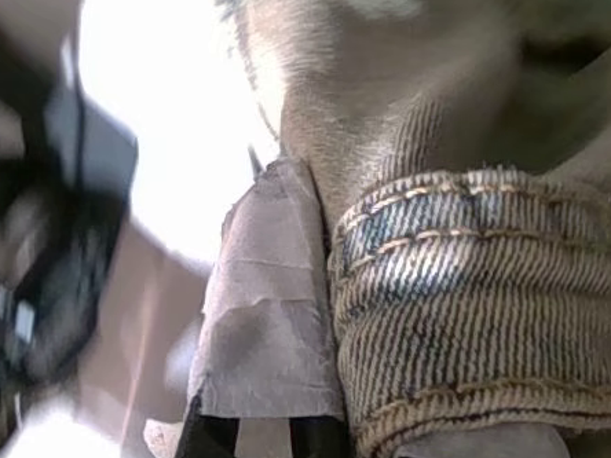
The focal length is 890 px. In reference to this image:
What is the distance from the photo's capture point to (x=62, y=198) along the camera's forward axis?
20.59 inches

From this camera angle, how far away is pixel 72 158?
50.2 cm

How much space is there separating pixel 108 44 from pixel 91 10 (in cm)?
1.9

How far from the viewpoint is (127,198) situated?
1.660 feet

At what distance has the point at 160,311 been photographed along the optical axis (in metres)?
0.54

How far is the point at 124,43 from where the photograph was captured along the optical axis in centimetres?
45.7

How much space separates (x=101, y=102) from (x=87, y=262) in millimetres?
114

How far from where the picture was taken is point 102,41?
18.07 inches

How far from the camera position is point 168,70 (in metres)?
0.46

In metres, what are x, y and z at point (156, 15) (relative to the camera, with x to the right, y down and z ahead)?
(-0.078, -0.110, 0.445)

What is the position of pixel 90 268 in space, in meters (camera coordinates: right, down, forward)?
(-0.136, 0.024, 0.543)

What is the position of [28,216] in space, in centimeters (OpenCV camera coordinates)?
(-17.4, -0.8, 53.8)

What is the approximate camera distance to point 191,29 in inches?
17.63

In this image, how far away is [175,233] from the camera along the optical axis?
19.71 inches
